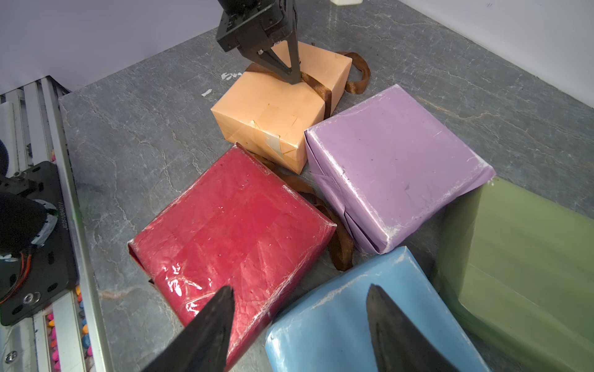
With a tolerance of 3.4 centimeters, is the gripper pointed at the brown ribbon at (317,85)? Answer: no
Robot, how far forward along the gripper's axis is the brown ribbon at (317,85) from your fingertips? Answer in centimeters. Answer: 23.6 centimeters ahead.
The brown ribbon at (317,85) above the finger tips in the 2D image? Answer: Yes.
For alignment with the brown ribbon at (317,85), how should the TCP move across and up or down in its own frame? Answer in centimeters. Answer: Go 2.2 centimeters right and 6.9 centimeters up.
